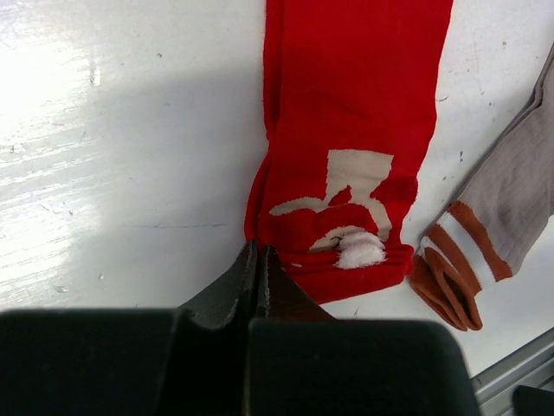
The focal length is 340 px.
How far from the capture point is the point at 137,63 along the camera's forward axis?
12.2 cm

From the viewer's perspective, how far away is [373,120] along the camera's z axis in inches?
5.87

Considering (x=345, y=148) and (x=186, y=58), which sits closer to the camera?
(x=186, y=58)

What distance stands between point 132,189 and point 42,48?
0.054 meters

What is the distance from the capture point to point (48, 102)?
4.54 inches

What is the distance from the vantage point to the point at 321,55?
0.448 ft

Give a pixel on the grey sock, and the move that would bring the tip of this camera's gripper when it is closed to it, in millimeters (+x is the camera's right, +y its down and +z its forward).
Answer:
(511, 191), offset (152, -30, 59)

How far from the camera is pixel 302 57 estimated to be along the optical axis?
135 millimetres

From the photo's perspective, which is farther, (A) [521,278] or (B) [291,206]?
(A) [521,278]

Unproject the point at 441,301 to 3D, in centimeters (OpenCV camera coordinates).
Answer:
(10.0, 5.5, 20.3)

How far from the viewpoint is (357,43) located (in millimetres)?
140

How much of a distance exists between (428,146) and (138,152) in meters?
0.148

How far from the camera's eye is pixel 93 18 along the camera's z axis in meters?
0.114

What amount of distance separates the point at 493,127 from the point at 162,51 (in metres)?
0.188

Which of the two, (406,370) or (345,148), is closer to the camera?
(406,370)

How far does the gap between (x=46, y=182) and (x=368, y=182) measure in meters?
0.131

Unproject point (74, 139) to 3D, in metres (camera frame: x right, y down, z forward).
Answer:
(-0.073, -0.025, 0.121)

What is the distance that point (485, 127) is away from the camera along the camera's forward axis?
0.648ft
